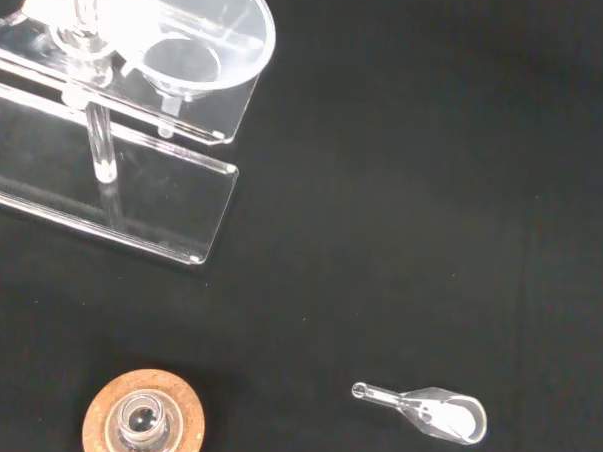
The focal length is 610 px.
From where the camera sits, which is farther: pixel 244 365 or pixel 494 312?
pixel 494 312

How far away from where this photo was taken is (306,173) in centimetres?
54.6

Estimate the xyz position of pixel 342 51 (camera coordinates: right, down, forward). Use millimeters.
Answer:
(41, -176, 615)

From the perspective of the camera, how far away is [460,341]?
510 mm

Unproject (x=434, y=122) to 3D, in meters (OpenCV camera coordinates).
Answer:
(0.131, -0.102, 0.601)

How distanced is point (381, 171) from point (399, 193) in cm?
2.7

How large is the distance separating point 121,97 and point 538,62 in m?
0.494

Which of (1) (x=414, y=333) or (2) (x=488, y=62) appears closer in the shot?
(1) (x=414, y=333)

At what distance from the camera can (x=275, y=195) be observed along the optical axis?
531 millimetres

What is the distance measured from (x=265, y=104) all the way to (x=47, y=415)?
1.037 ft

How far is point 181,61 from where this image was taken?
1.123 feet

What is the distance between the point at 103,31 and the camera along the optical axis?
1.131ft

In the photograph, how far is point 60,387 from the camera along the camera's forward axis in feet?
1.419

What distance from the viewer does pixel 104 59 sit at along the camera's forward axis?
0.345 m

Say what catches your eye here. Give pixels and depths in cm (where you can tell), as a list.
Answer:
- funnel (186, 61): 34.2 cm
- clear scoop (438, 415)
- cork ring (142, 426)
- stand (153, 195): 50.5 cm

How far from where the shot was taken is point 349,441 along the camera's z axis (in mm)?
458

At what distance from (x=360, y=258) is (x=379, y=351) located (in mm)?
80
